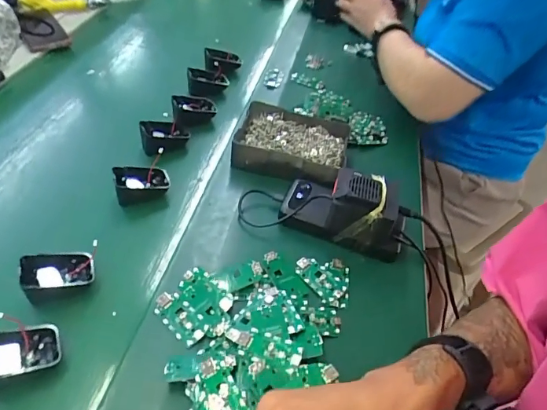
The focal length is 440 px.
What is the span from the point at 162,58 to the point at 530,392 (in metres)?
0.89

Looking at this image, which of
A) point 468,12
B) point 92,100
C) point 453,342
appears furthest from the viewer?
point 92,100

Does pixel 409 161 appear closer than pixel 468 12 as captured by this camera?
No

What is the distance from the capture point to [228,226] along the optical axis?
553mm

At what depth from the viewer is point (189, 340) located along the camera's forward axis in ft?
1.42

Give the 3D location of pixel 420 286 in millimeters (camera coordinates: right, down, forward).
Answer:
(183, 102, 551)

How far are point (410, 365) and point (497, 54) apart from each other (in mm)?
549

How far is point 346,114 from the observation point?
73.4cm

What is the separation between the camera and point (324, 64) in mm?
904

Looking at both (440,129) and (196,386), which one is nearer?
(196,386)

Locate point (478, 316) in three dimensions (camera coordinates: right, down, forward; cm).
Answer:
(17.9, 9.8, 38.6)

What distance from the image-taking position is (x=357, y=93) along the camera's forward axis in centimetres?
100.1

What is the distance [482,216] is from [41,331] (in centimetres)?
77.1

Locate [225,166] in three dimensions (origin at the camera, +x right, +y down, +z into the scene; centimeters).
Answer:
(-6.7, -5.4, 62.4)

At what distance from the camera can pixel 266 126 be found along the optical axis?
0.67 metres

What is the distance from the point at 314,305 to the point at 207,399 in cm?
15.6

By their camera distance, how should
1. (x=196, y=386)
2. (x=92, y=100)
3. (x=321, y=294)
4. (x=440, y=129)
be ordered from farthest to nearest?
(x=92, y=100)
(x=440, y=129)
(x=321, y=294)
(x=196, y=386)

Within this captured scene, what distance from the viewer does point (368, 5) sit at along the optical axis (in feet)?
2.92

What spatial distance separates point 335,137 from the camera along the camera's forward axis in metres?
0.68

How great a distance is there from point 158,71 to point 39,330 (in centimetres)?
70.5

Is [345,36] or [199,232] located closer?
[199,232]

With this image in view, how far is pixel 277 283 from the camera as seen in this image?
1.596 feet
